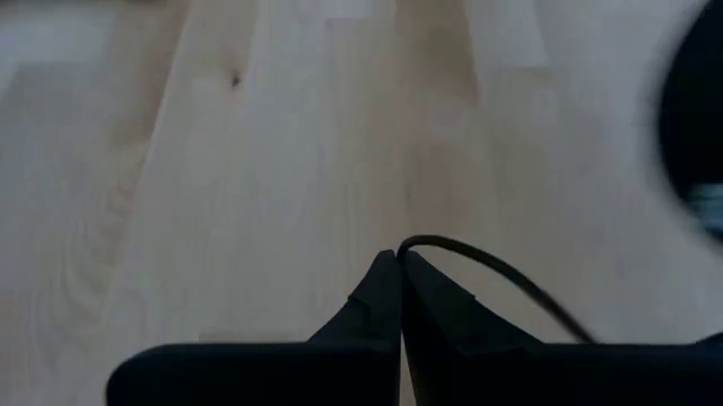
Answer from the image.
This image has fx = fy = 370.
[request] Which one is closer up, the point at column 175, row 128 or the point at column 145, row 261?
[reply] point at column 145, row 261
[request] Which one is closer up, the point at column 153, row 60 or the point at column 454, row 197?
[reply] point at column 454, row 197
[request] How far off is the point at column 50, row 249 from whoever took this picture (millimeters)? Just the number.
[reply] 162
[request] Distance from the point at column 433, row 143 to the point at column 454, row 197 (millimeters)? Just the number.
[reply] 31
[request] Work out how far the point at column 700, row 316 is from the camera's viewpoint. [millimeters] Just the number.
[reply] 151
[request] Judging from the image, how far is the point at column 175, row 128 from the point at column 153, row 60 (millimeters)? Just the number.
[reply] 53
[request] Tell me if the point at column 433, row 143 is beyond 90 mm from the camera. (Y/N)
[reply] Y.
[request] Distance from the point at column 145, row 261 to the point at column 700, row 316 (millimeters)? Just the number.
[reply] 237
